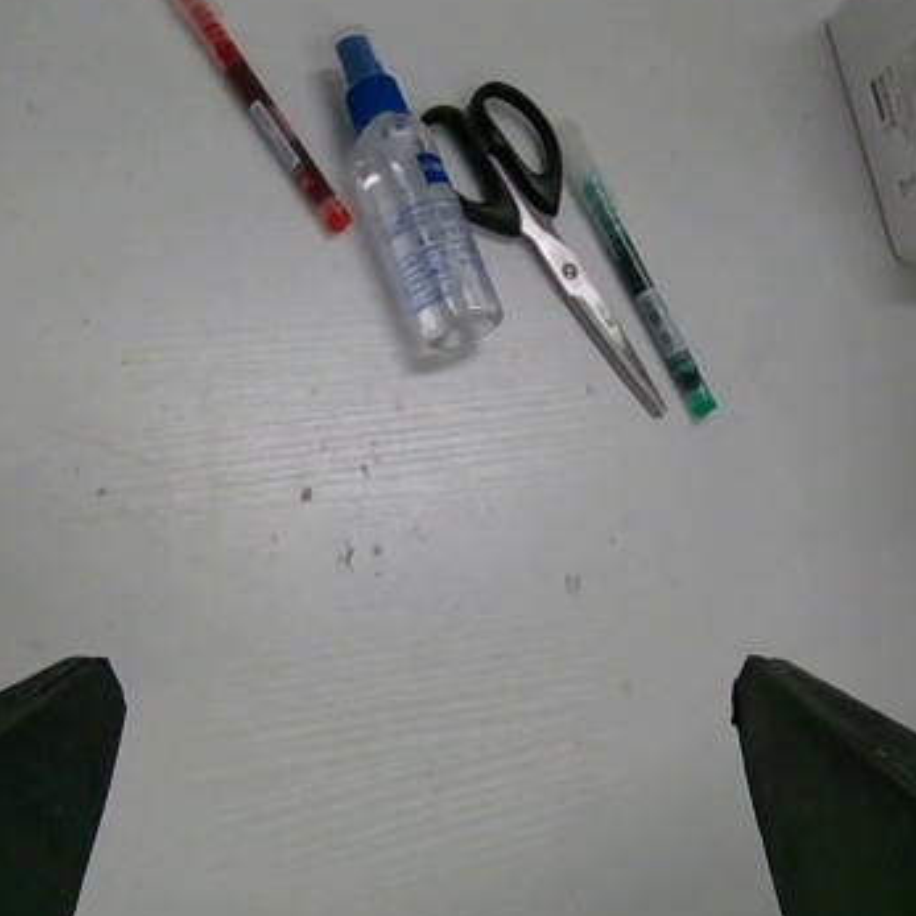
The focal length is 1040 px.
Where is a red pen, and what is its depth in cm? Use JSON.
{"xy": [291, 162], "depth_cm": 39.7}
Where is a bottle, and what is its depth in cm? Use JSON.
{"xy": [410, 209], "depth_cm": 38.8}
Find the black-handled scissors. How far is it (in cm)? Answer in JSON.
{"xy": [521, 194], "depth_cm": 43.2}
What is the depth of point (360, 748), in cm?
36.2
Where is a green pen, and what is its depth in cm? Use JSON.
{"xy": [584, 180], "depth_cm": 44.5}
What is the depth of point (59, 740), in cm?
12.8
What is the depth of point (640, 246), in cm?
45.1
